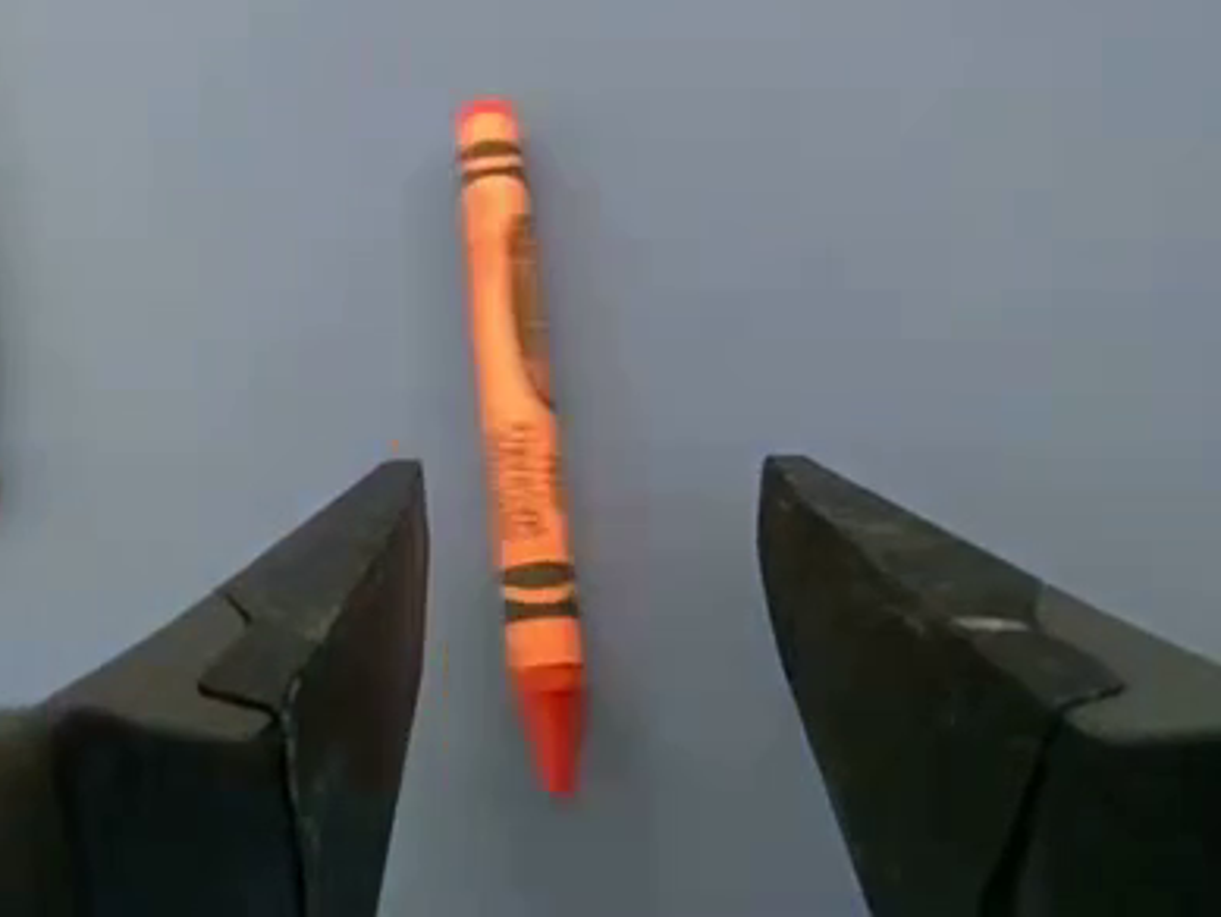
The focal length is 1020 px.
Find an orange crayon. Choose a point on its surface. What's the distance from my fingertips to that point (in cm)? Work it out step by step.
Where the fingertips would meet: at (594, 523), depth ≈ 10.9 cm
Orange crayon: at (510, 331), depth ≈ 13.0 cm
Ahead = object depth − fingertip depth = 13.0 − 10.9 = 2.1 cm
Right of the fingertips ≈ -0.9 cm
Down from the fingertips ≈ -2.1 cm
Distance = √(ahead² + right² + down²) = √(2.1² + (-0.9)² + (-2.1)²) = 3.1 cm
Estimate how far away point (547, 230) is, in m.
0.144
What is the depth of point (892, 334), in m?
0.132
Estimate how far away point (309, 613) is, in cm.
7.1
